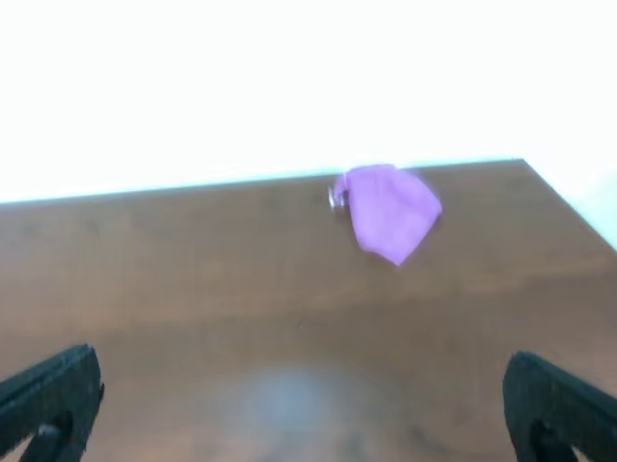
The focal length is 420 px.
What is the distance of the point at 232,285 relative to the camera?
0.636 meters

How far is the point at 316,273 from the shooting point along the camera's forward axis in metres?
0.647

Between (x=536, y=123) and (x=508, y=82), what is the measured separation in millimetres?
121

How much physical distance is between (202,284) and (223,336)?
10.8cm

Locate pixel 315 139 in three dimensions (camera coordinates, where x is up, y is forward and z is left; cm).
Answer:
(18.6, 84.5, -1.4)

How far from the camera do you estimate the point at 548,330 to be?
553 mm

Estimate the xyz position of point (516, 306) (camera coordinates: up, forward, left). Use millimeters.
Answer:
(-105, 585, -288)

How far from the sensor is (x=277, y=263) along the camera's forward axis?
0.668m

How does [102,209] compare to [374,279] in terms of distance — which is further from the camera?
[102,209]

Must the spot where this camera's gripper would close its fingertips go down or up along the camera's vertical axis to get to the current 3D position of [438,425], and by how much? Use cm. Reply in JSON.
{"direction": "down", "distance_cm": 18.0}

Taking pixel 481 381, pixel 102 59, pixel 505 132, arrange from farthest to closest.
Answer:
pixel 505 132
pixel 102 59
pixel 481 381

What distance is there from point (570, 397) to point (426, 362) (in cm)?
47.9

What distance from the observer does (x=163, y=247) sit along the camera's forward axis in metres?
0.709

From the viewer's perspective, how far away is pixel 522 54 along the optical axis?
2.570 feet

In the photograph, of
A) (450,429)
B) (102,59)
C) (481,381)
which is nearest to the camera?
(450,429)

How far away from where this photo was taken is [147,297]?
0.623m

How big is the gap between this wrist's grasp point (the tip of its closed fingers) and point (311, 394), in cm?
43.0

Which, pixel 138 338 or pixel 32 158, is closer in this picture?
pixel 138 338

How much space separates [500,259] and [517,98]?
37.5 centimetres

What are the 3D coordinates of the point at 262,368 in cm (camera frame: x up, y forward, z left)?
(-17.3, 52.2, 5.7)

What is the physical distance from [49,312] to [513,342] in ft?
2.133

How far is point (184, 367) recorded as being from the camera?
527 millimetres

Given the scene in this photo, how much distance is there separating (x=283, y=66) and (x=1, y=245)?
0.602 metres

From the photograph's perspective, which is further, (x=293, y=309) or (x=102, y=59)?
(x=102, y=59)

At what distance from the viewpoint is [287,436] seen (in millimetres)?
457

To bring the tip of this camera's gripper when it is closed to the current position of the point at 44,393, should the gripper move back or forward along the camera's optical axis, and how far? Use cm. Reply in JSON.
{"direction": "back", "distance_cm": 2.1}

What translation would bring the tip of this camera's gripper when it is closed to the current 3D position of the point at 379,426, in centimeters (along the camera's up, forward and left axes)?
(-18.3, 36.8, -8.1)
